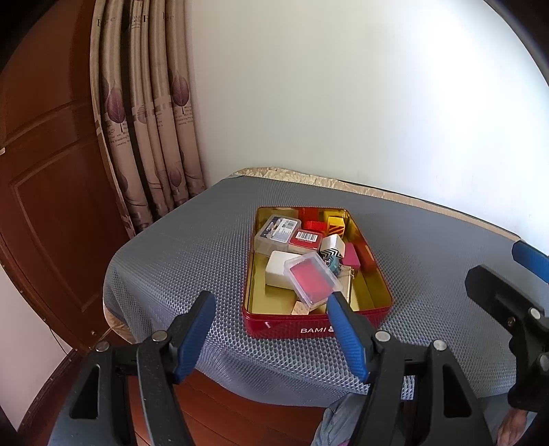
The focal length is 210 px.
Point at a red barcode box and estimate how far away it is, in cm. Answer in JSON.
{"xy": [307, 237], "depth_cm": 34.0}
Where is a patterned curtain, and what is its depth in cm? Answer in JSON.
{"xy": [148, 137], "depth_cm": 65.7}
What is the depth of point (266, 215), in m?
0.419
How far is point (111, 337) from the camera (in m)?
0.747
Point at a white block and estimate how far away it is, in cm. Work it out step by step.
Location: (278, 271)
Edges: (277, 287), (285, 251)
Size in pixels = sqrt((285 - 277)^2 + (287 - 251)^2) = 37 px
Actual size: about 5.7 cm
Depth = focal length * actual size / size in pixels = 210 * 5.7 / 37 = 32.4 cm
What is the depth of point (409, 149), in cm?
51.1
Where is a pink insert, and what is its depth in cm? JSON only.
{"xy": [312, 283], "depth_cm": 27.0}
